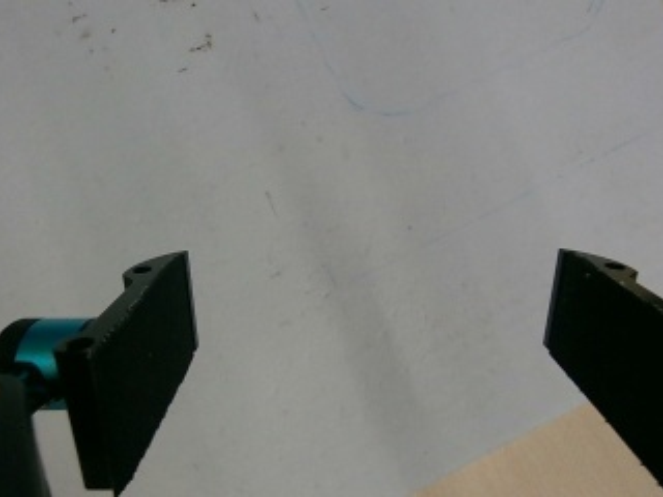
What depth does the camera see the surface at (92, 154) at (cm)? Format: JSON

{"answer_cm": 24.4}

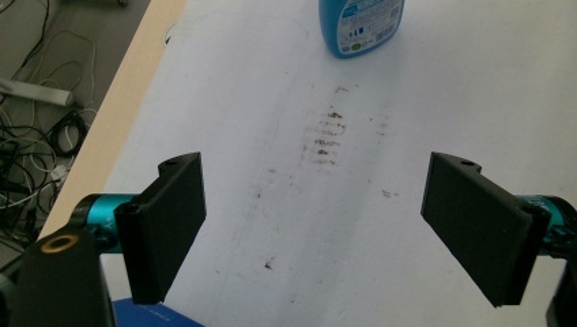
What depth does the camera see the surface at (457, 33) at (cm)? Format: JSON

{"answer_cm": 33.0}

